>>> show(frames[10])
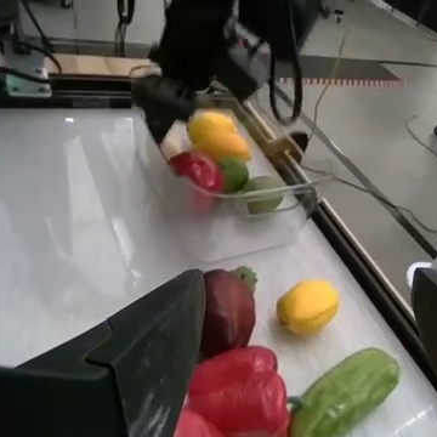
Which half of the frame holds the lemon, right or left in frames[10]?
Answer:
right
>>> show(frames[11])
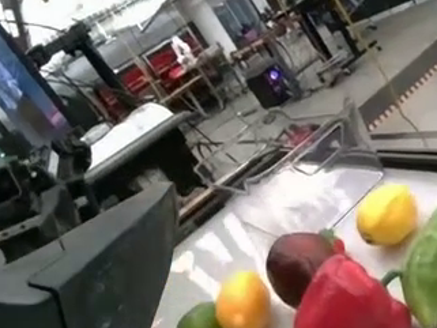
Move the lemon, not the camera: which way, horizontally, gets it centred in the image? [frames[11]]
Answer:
left
